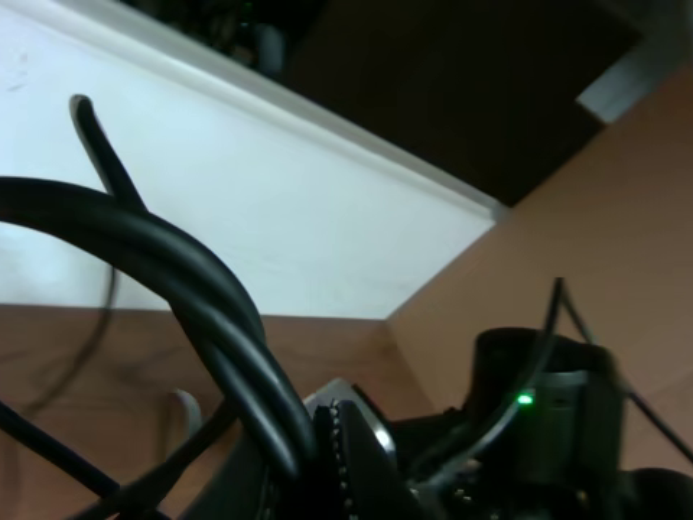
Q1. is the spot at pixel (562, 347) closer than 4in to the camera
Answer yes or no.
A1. no

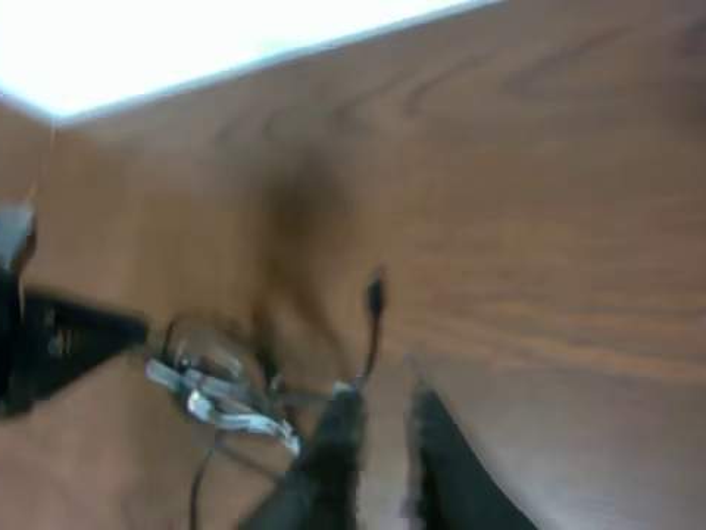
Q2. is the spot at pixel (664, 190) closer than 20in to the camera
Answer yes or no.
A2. yes

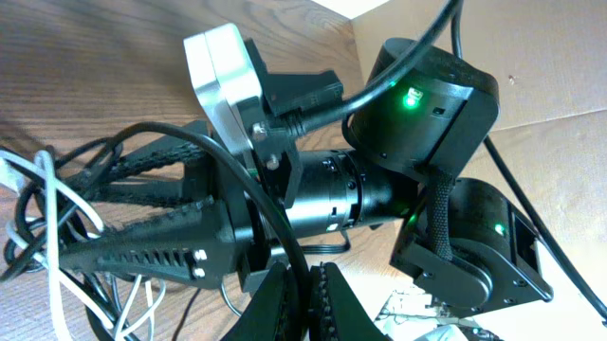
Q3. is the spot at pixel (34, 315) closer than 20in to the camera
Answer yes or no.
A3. yes

